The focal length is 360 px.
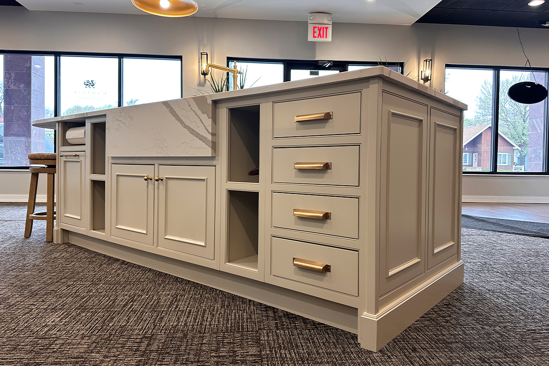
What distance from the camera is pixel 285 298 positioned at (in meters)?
1.40

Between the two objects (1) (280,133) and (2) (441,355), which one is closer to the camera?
(2) (441,355)

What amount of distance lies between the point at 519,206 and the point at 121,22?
6609mm

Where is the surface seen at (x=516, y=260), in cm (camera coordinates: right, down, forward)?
(152, 49, 224)

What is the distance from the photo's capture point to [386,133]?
3.69 feet

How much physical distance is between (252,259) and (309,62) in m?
4.72

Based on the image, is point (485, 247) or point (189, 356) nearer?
point (189, 356)

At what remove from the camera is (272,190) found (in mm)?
1369

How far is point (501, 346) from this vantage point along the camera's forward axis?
1.14 m

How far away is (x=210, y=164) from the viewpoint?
1597mm

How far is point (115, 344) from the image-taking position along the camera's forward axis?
44.1 inches

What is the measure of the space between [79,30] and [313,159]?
221 inches

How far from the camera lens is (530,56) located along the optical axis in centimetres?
589

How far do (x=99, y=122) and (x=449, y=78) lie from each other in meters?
5.53

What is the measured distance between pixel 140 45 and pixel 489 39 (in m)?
5.55

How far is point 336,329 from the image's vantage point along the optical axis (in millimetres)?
1243

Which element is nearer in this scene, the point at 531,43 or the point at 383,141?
the point at 383,141

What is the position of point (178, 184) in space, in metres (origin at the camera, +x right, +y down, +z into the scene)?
(-0.47, 0.01, 1.74)

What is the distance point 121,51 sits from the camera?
17.9ft

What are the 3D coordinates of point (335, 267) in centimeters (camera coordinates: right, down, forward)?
(20, 28, 120)

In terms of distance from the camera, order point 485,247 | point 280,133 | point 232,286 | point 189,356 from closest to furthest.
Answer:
point 189,356
point 280,133
point 232,286
point 485,247

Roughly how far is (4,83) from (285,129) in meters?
6.02

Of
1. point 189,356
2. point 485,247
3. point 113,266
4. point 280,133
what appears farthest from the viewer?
point 485,247
